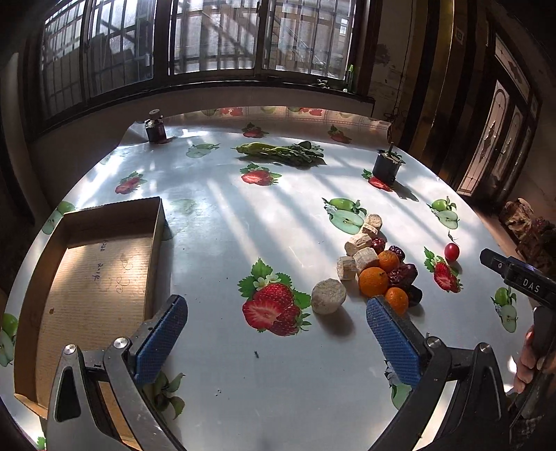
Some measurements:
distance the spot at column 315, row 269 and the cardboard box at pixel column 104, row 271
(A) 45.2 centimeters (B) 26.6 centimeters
(B)
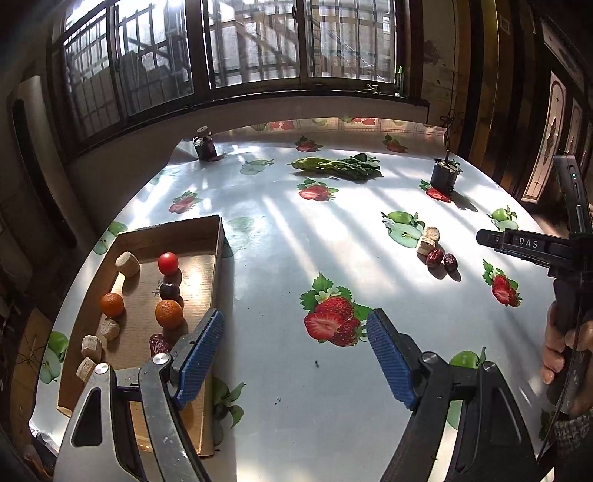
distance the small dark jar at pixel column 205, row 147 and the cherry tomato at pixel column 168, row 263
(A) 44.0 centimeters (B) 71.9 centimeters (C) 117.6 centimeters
(A)
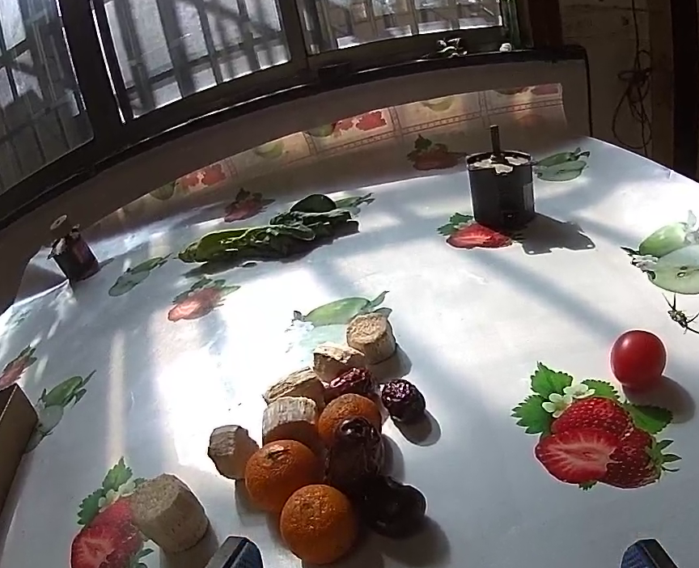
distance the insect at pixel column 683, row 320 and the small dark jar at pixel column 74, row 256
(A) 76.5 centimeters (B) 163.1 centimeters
(A)
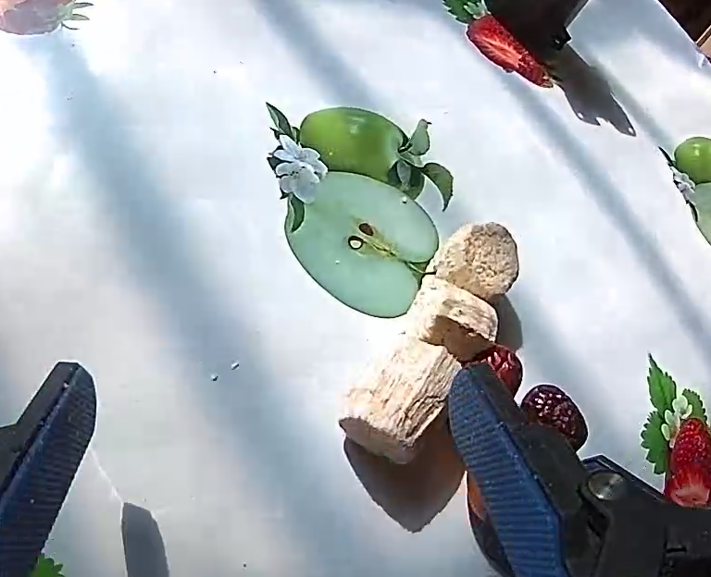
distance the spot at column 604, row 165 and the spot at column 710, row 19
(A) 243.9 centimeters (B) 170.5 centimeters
(A)
